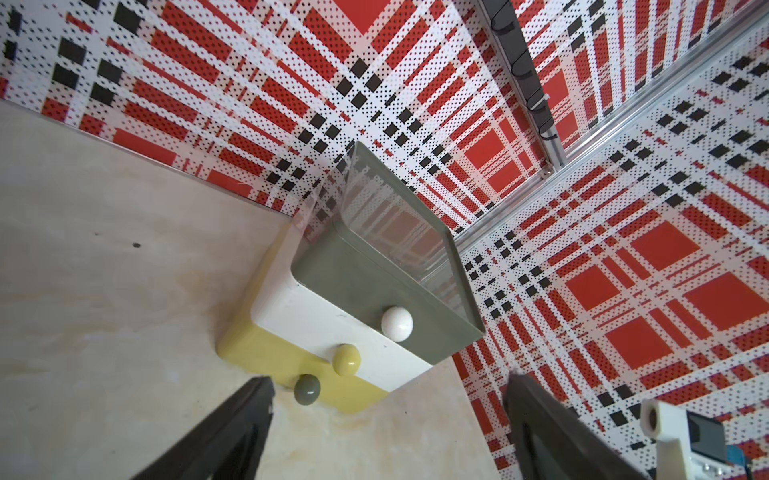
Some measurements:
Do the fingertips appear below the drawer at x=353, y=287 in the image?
Yes.

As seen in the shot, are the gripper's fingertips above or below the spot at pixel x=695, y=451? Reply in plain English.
In the shot, the gripper's fingertips are above the spot at pixel x=695, y=451.

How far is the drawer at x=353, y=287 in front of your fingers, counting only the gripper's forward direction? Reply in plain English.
The drawer at x=353, y=287: 121 mm.

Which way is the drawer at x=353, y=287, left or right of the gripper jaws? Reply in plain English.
Going by the photo, left.

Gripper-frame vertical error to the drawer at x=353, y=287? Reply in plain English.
The gripper should go 48 mm down.

